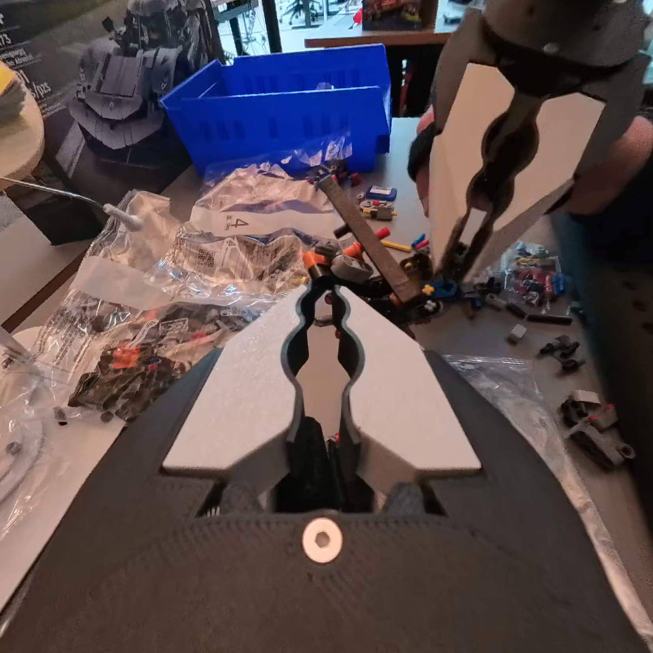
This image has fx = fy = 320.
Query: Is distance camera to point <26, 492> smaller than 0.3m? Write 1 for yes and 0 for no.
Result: 1
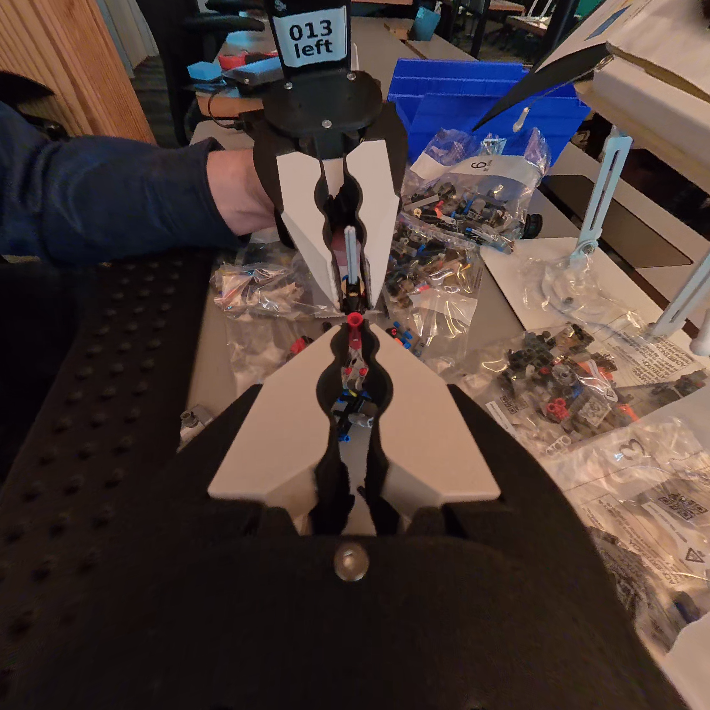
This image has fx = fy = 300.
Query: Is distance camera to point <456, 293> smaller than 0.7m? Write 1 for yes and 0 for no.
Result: 1
